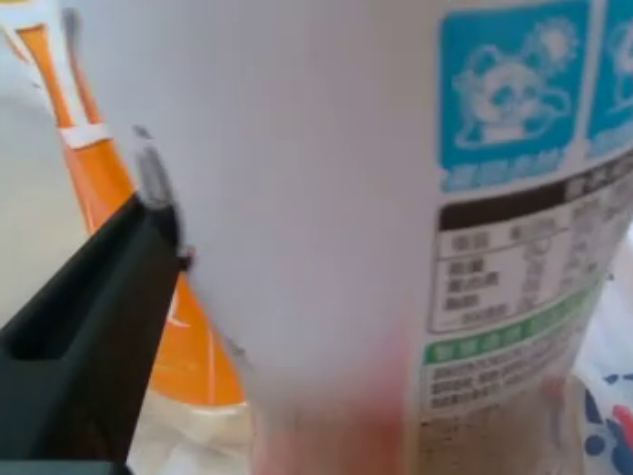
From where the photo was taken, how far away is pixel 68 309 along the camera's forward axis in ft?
0.294

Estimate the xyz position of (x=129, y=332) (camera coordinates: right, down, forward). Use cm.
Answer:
(-2.7, 1.4, 9.2)

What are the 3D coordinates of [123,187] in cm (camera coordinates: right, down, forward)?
(-4.3, -1.1, 14.2)

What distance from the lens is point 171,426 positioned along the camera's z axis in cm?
18.9

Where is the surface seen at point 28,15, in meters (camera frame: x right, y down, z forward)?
(-0.053, -0.041, 0.116)

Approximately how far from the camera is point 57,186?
0.192 m

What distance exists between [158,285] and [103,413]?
0.082 ft

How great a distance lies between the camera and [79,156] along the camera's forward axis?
14.0cm

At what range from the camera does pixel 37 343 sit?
8.4 centimetres

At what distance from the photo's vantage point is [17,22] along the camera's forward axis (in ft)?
0.383

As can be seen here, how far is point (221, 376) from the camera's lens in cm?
17.3

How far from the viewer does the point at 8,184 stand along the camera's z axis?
0.631 ft

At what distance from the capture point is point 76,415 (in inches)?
2.99
